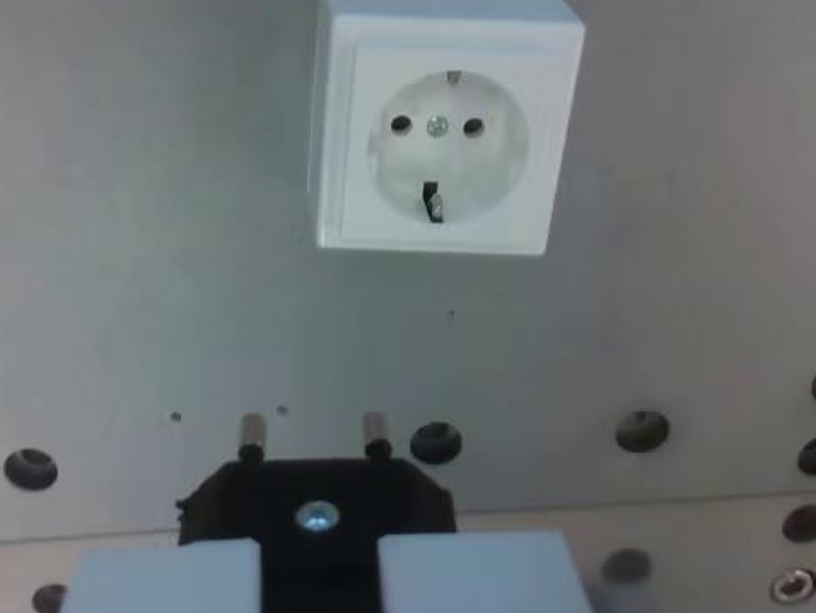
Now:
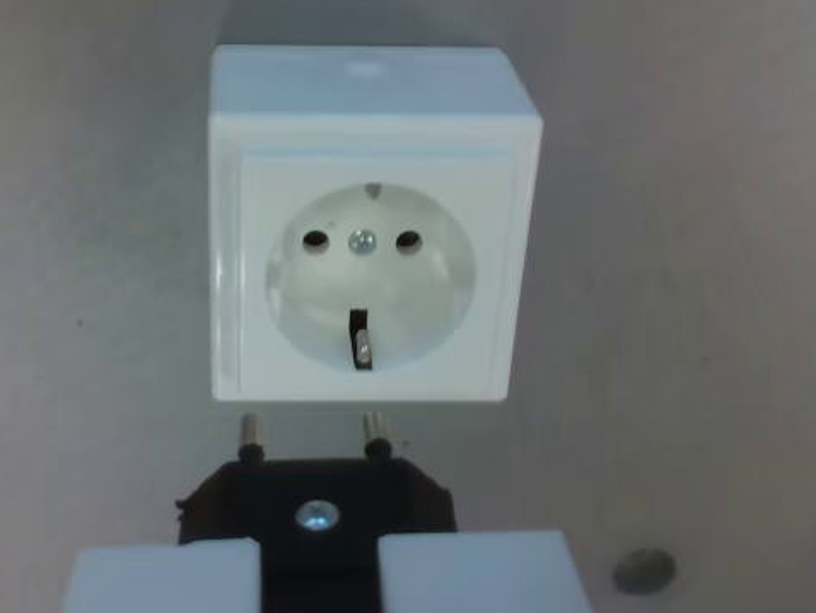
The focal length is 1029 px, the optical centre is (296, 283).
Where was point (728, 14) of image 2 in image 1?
out of view
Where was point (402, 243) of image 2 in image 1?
[468, 129]
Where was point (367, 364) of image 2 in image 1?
[439, 219]
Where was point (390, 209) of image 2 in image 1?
[461, 98]
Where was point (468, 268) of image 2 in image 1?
[522, 143]
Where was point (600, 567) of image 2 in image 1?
[606, 428]
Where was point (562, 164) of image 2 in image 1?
[592, 79]
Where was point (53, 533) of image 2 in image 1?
[159, 382]
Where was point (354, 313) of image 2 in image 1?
[427, 184]
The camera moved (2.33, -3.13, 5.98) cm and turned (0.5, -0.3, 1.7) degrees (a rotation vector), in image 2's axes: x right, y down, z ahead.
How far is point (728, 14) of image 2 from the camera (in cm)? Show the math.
Match in image 1: out of view, so can't triangulate
Depth ≈ 22.5 cm
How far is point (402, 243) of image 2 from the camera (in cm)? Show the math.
Match in image 1: (468, 129)
Lens distortion: small
With the camera's turn undone = (468, 129) rotated by (-0.5, 0.3, -1.7) degrees = (469, 133)
Shift in y = 133 − 243 = -110 px
Pixels from centre = 133 − 283 = -150 px
Depth = (focal length × move down − pixels from centre × move ahead) / shift = (1029 × (-3.13) − (-150) × 5.98) / (-110) = (-3220.77 − (-897)) / (-110) = -2323.77 / (-110) = 21.1 cm
